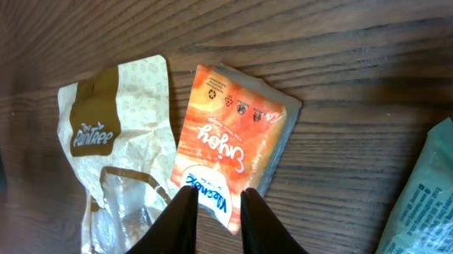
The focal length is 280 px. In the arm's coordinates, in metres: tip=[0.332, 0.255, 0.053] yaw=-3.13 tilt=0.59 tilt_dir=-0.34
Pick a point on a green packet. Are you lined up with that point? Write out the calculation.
Green packet: at (442, 219)
Where the gripper would land: (264, 161)
Error right in the image ≈ 0.065 m
Error up in the image ≈ -0.005 m
Image right, in the arm's axes = (cos(yaw), sin(yaw)) = (cos(-3.13), sin(-3.13)) = (-1.000, -0.012)
Image up, in the arm's axes = (-sin(yaw), cos(yaw)) = (0.012, -1.000)
Move = error right × image right + error up × image up = 0.065 × (-1.000, -0.012) + (-0.005) × (0.012, -1.000) = (-0.065, 0.004) m
New position = tip + move = (0.332, 0.255) + (-0.065, 0.004) = (0.267, 0.259) m
Length of the move = √((-0.065)² + 0.004²) = 0.065 m
Lined up (within 0.02 m)? 0.065 ≥ 0.02, so no
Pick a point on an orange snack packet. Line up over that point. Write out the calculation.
Orange snack packet: at (237, 121)
Where the gripper would land: (264, 161)
Error right in the image ≈ -0.013 m
Error up in the image ≈ 0.017 m
Image right, in the arm's axes = (cos(yaw), sin(yaw)) = (cos(-3.13), sin(-3.13)) = (-1.000, -0.012)
Image up, in the arm's axes = (-sin(yaw), cos(yaw)) = (0.012, -1.000)
Move = error right × image right + error up × image up = -0.013 × (-1.000, -0.012) + 0.017 × (0.012, -1.000) = (0.013, -0.017) m
New position = tip + move = (0.332, 0.255) + (0.013, -0.017) = (0.345, 0.238) m
Length of the move = √(0.013² + (-0.017)²) = 0.021 m
Lined up before the move (within 0.02 m)? 0.021 ≥ 0.02, so no
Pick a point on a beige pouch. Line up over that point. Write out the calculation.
Beige pouch: at (117, 140)
Where the gripper would land: (264, 161)
Error right in the image ≈ -0.111 m
Error up in the image ≈ -0.016 m, ignoring height (the point only appears above the landing spot because of the viewpoint)
Image right, in the arm's axes = (cos(yaw), sin(yaw)) = (cos(-3.13), sin(-3.13)) = (-1.000, -0.012)
Image up, in the arm's axes = (-sin(yaw), cos(yaw)) = (0.012, -1.000)
Move = error right × image right + error up × image up = -0.111 × (-1.000, -0.012) + (-0.016) × (0.012, -1.000) = (0.111, 0.017) m
New position = tip + move = (0.332, 0.255) + (0.111, 0.017) = (0.443, 0.272) m
Length of the move = √(0.111² + 0.017²) = 0.112 m
Lined up before the move (within 0.02 m)? 0.112 ≥ 0.02, so no
